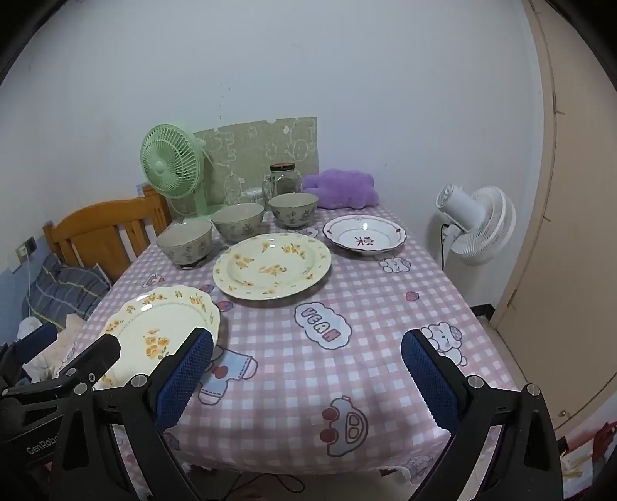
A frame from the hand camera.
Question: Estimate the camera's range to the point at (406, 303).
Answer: approximately 0.341 m

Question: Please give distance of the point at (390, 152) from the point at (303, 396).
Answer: approximately 0.750 m

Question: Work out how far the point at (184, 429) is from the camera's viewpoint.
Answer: approximately 0.187 m

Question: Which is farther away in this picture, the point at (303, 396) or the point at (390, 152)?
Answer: the point at (390, 152)

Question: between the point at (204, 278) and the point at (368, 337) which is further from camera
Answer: the point at (204, 278)

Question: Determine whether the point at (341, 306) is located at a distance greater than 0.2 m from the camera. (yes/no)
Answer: yes

